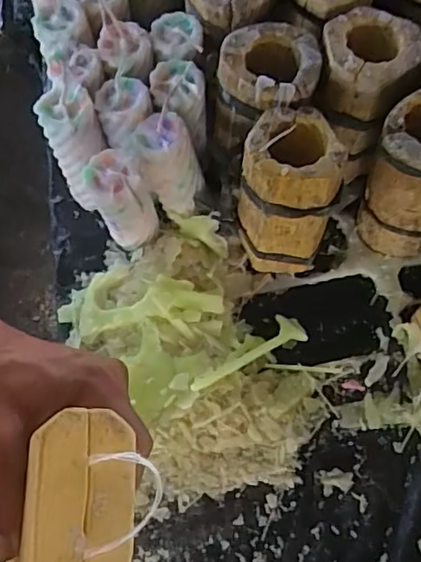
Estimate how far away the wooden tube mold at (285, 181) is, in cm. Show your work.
Endpoints: (302, 108), (282, 274)
Actual size ≈ 16.4 cm
Apparent size = √((302 - 282)² + (274 - 108)²) = 167 px
Focal length ≈ 570 px
Distance from the camera = focal length × actual size / apparent size = 570 × 16.4 / 167 = 56.0 cm
